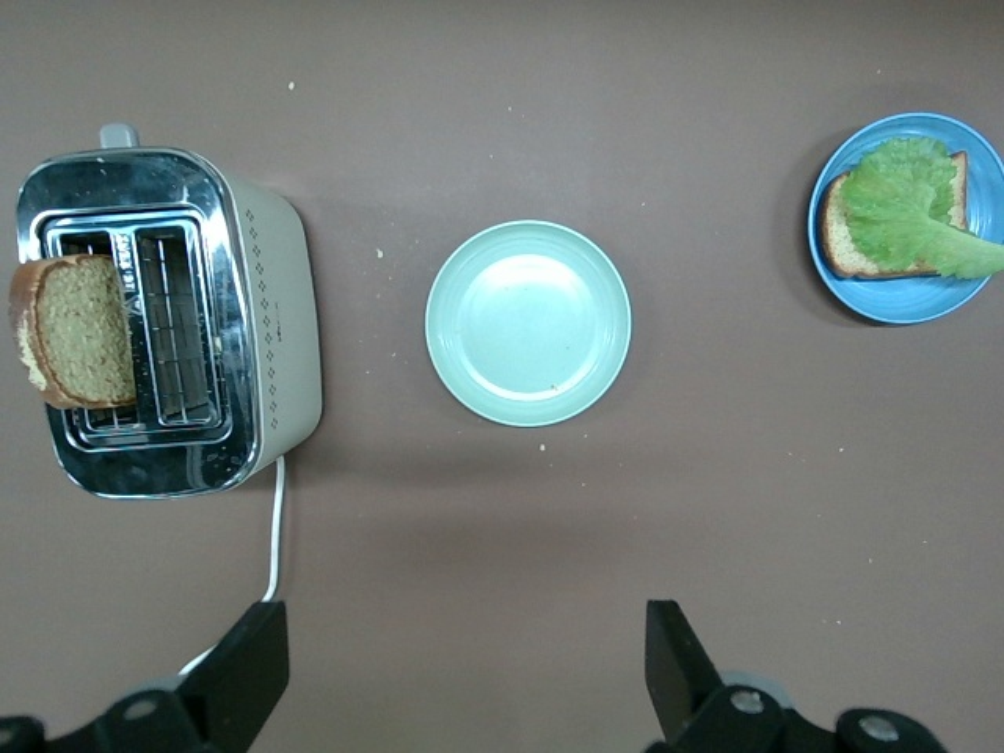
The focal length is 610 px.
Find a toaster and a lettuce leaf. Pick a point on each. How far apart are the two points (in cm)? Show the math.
Toaster: at (207, 250), depth ≈ 41.8 cm
Lettuce leaf: at (898, 195), depth ≈ 55.7 cm
Difference across the image ≈ 57.4 cm
Depth difference = 55.7 − 41.8 = 13.9 cm
Distance = √(difference across the image² + depth difference²) = √(57.4² + 13.9²) = 59.1 cm
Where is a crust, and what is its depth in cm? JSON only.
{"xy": [29, 275], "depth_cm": 37.9}
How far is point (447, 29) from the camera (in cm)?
57.1
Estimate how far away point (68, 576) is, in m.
0.635
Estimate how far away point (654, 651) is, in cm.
14.2
